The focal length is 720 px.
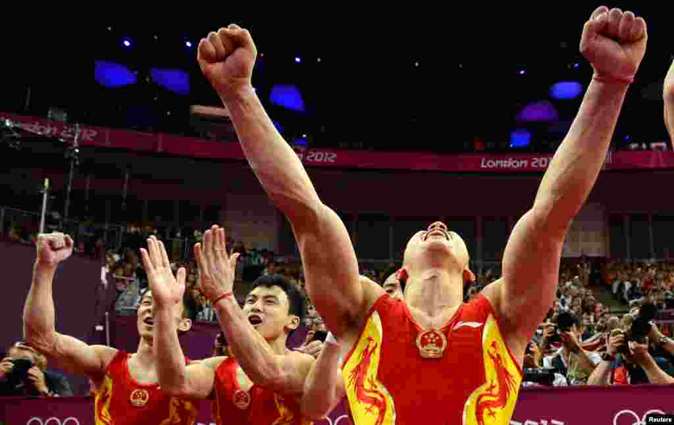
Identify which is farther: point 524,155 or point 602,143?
point 524,155

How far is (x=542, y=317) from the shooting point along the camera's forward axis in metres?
2.21

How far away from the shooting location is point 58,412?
550cm

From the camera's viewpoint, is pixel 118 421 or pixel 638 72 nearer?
pixel 118 421

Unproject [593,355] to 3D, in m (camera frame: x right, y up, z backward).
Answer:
(2.17, -1.21, -6.07)

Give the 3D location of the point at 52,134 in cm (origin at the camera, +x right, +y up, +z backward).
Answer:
(-803, 221, -2028)

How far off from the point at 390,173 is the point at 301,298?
63.3ft

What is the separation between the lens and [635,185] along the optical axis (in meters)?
23.8

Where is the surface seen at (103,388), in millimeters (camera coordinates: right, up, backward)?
(-1501, -1133, -4613)

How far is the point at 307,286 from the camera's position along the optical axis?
2244mm

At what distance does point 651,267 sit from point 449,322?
822 inches

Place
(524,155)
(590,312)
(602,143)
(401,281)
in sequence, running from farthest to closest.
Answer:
1. (524,155)
2. (590,312)
3. (401,281)
4. (602,143)

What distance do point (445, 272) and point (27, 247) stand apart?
9.82m

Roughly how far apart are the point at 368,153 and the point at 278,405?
19772 millimetres

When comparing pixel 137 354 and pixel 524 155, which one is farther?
pixel 524 155

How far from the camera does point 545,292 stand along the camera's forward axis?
2158 mm

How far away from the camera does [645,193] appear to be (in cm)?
2438

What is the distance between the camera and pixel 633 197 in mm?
24594

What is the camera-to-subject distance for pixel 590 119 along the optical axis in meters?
2.05

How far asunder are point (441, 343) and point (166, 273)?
1.83m

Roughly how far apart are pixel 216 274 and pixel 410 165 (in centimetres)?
2054

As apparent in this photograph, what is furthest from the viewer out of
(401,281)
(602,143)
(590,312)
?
(590,312)

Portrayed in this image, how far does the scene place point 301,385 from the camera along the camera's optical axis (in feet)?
12.1
